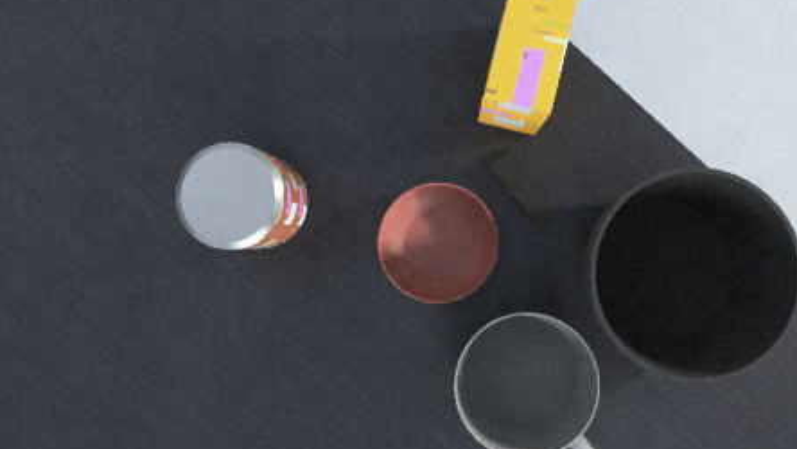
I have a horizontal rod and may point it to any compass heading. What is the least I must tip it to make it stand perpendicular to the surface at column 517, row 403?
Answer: 90 deg
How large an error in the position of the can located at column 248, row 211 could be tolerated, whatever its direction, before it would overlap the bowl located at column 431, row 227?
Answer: 5.5 centimetres
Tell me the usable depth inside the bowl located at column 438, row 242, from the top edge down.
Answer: 2.3 centimetres
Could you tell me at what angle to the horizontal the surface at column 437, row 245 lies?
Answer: 0 deg
